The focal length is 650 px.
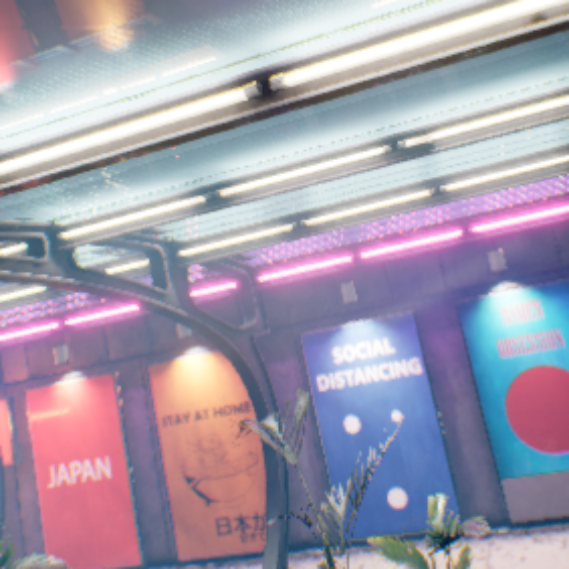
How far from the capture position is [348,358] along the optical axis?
47.9 feet

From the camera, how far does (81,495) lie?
56.9 feet

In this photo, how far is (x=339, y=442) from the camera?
14842 millimetres

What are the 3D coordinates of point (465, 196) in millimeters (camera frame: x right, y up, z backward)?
(2747, 1358, -9527)

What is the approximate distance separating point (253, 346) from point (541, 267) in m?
6.14

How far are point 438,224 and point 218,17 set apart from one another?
740cm

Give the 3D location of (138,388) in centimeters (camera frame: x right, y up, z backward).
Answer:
(-344, -229, -1677)

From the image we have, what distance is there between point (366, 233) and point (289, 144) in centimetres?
2421

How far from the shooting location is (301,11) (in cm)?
1704

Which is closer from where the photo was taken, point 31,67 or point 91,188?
point 31,67

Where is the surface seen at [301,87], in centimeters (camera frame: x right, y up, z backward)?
(10, 120, -376)

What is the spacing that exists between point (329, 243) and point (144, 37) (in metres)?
11.6

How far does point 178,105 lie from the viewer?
13.3 ft

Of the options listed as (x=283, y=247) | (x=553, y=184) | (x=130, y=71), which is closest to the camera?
(x=553, y=184)

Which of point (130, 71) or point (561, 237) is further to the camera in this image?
point (130, 71)

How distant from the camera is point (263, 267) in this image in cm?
1415

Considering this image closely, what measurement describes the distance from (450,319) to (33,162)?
1090 centimetres

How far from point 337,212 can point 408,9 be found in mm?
27730

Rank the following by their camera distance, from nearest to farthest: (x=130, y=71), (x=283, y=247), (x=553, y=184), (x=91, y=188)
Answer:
(x=553, y=184) → (x=283, y=247) → (x=130, y=71) → (x=91, y=188)

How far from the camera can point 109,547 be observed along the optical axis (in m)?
17.1

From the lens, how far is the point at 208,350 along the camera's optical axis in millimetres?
15902

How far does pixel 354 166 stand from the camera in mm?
7362
